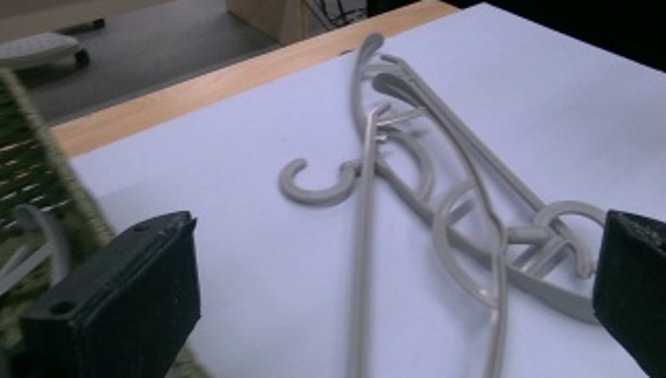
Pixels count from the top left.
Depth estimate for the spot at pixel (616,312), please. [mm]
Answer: 86
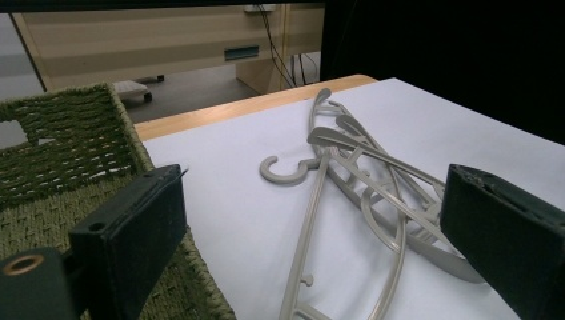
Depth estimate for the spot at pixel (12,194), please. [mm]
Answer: 300
